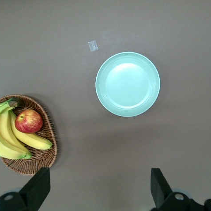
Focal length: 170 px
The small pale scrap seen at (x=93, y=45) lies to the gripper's left.
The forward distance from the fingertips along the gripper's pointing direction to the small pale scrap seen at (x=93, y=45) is 38.0 cm.
